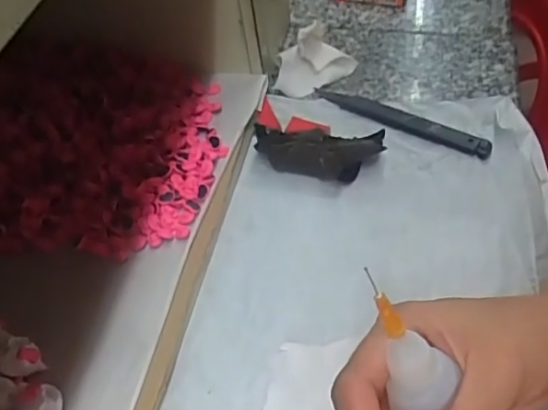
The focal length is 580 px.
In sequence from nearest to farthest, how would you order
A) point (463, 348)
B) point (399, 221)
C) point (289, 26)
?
point (463, 348) → point (399, 221) → point (289, 26)

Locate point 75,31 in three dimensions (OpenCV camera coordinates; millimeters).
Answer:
(-146, -128, 457)

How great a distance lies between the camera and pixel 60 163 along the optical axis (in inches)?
16.13

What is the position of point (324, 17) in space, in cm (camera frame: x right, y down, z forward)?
(5.1, -18.3, 58.2)

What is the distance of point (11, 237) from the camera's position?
38.2 cm

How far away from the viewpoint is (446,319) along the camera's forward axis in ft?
0.687

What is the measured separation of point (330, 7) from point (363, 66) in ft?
0.348

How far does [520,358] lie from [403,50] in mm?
381

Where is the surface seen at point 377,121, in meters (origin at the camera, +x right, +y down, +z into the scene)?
(0.080, -0.064, 0.451)

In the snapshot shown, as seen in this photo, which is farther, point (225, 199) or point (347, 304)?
point (225, 199)

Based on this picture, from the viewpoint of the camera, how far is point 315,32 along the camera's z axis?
1.643 ft

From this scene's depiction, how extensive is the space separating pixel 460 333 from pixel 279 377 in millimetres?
143

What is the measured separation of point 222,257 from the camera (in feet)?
1.234

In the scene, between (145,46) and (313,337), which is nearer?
(313,337)

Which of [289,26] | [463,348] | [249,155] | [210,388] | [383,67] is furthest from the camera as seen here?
[289,26]

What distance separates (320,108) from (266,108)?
4.4 cm

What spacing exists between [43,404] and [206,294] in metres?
0.107

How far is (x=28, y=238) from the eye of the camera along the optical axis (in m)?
0.384

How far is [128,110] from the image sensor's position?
438 mm

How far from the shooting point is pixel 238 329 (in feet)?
1.141

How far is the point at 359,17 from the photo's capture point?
57.2 cm

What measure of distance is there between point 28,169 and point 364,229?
0.747ft

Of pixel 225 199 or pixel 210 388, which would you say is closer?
pixel 210 388
